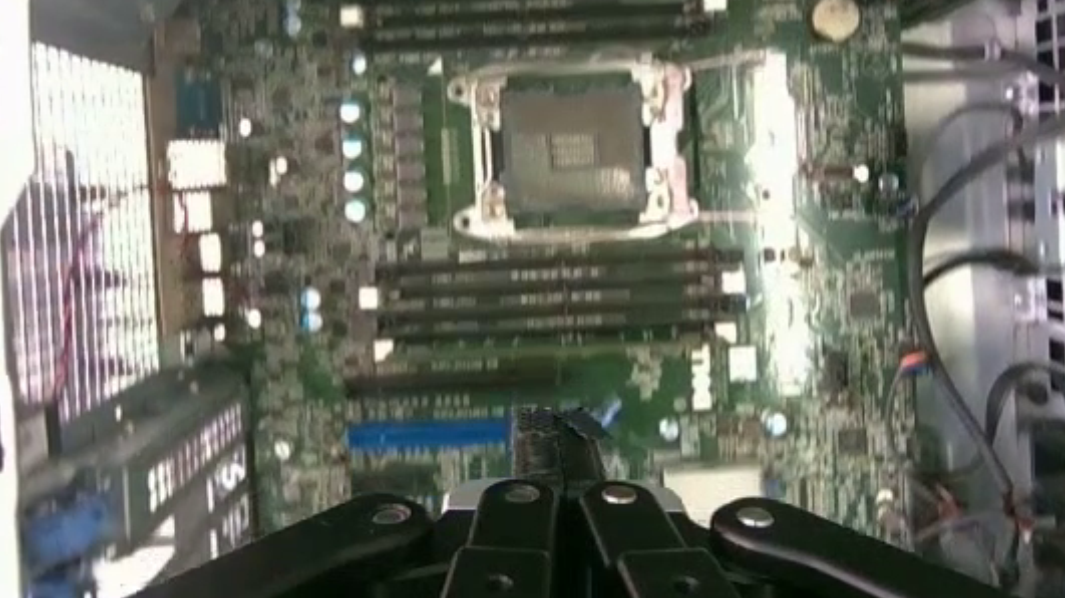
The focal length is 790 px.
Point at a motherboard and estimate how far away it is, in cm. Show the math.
Location: (564, 171)
Edge pixels: (221, 231), (901, 231)
Apparent size = 901 - 221 = 680 px
True size ≈ 28.8 cm
Distance from the camera = focal length × true size / apparent size = 790 × 28.8 / 680 = 33.5 cm
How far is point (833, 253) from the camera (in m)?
0.34
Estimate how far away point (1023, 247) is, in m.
0.35
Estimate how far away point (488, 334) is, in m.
0.33
